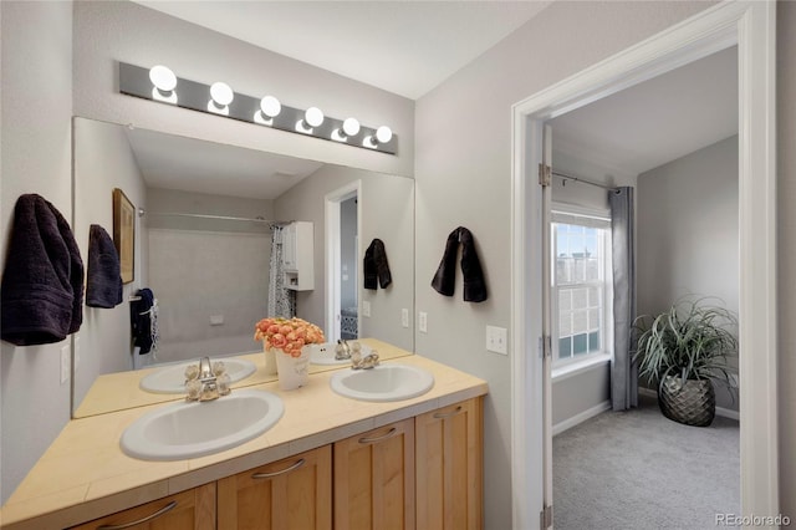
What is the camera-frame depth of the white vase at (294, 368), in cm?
146.9
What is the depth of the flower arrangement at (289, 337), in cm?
151.2
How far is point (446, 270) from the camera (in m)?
1.651
